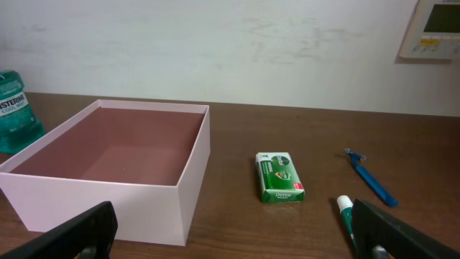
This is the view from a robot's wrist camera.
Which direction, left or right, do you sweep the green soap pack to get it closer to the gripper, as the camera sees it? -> left
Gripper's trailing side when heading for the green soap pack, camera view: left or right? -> left
